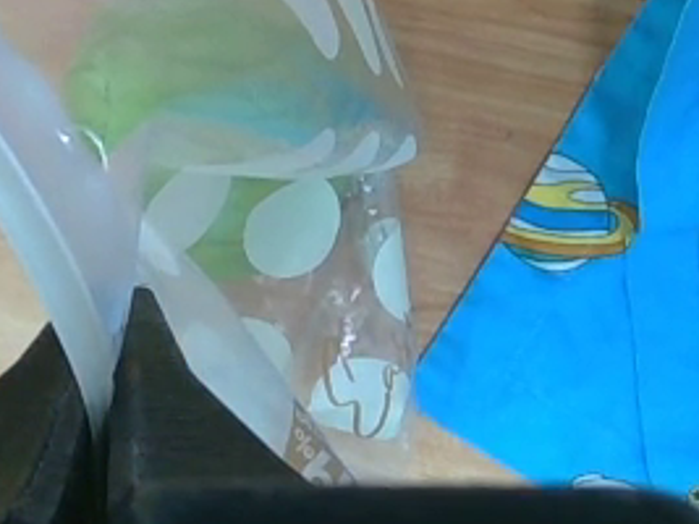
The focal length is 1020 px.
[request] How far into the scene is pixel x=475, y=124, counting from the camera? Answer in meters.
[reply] approximately 0.353 m
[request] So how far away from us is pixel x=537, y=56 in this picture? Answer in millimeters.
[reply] approximately 353 mm
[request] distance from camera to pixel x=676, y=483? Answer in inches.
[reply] approximately 13.9 in
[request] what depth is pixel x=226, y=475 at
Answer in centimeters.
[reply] approximately 8.2 cm
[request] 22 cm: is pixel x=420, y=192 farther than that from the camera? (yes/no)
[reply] yes
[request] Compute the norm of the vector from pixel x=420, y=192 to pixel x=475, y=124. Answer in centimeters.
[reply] approximately 2.9 cm
